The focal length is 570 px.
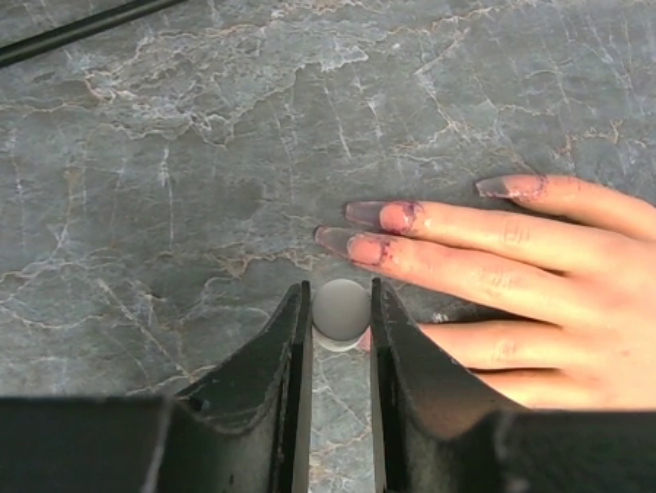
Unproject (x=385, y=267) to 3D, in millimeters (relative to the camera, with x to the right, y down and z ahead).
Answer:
(19, 7, 188)

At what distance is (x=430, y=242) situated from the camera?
191mm

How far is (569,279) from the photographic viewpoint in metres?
0.198

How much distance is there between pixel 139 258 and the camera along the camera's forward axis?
17.2cm

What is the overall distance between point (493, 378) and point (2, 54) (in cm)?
18.0

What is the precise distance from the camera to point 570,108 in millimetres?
247

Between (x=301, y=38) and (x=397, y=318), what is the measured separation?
12.3cm

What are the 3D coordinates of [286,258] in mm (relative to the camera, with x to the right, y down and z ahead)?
(-13, 4, 189)

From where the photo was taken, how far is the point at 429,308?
0.675 ft

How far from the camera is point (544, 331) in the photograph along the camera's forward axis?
197 mm

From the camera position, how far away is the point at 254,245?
185mm

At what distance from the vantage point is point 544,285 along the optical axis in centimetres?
19.3

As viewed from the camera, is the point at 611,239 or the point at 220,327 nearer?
the point at 220,327

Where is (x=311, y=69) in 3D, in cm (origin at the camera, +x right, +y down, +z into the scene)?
(-0.6, -6.3, 20.0)

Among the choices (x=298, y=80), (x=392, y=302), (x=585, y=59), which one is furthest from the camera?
(x=585, y=59)

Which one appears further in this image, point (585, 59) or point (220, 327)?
point (585, 59)

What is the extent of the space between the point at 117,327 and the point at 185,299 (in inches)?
0.81

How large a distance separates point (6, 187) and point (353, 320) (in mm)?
104

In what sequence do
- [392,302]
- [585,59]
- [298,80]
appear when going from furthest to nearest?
[585,59] → [298,80] → [392,302]

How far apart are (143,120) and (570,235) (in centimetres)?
14.8

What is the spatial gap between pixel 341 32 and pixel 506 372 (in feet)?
0.447

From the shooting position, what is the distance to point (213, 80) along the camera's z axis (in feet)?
0.612

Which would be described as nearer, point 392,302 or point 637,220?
point 392,302
